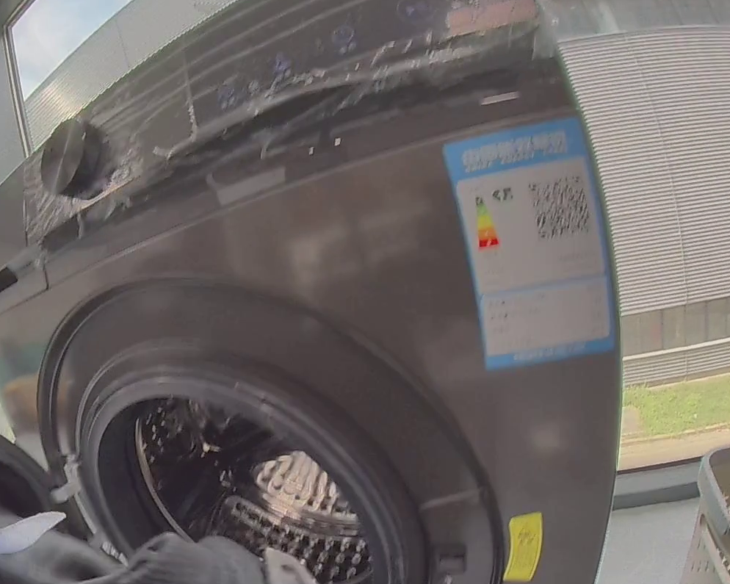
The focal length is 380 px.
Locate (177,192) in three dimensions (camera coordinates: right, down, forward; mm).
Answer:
(-107, -63, 206)

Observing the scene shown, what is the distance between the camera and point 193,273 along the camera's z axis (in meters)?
0.22

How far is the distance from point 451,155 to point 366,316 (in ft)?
0.29

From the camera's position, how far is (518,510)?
202 mm

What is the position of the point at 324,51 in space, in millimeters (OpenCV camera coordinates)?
(-13, -119, 177)

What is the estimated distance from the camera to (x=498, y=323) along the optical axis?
0.624 ft

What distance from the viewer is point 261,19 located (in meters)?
0.18

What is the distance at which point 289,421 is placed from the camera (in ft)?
0.75

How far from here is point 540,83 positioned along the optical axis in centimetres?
17.0

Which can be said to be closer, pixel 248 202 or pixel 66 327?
pixel 248 202

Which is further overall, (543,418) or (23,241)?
(23,241)

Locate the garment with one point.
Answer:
(35,552)

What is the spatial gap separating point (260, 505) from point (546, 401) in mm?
560

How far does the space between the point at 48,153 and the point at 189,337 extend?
17.6cm

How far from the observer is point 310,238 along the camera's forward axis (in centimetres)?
20.0

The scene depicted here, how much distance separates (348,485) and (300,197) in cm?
17.5

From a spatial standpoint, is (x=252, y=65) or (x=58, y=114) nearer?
(x=252, y=65)

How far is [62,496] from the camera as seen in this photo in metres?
0.28
